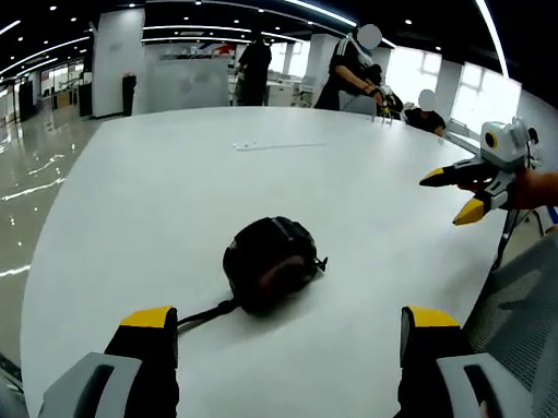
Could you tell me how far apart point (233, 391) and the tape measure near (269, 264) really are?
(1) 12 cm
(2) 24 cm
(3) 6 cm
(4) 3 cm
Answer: (1) 12 cm
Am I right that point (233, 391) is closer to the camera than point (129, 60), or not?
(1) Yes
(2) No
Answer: (1) Yes
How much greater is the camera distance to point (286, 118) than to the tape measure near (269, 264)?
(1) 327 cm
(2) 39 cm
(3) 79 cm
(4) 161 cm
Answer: (3) 79 cm
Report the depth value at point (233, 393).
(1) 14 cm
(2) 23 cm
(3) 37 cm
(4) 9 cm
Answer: (1) 14 cm
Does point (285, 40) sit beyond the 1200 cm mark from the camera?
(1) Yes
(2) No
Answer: (2) No
